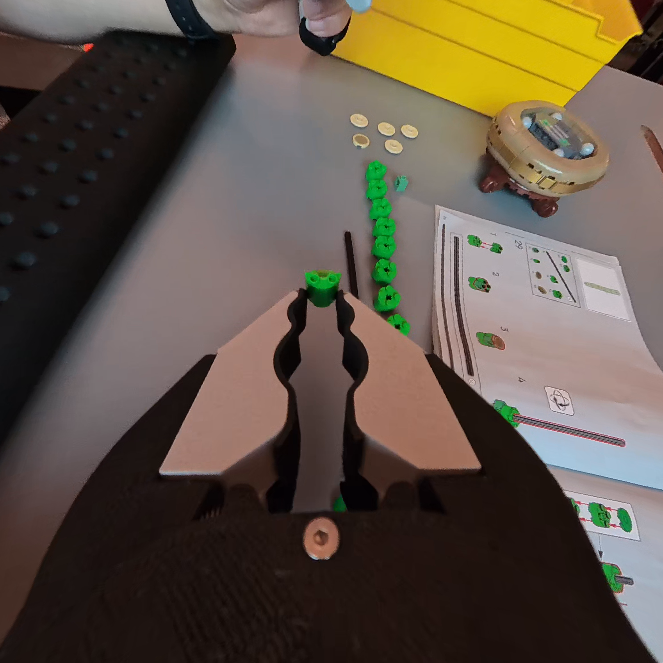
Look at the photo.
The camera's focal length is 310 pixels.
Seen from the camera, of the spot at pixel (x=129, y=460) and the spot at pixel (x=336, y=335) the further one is the spot at pixel (x=336, y=335).
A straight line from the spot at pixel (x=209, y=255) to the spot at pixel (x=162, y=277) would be 1.2in long.
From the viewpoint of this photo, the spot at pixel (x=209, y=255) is 8.1in away.
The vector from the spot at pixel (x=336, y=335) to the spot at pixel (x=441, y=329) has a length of 2.8in.
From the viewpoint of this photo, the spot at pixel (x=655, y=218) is 13.1in away.
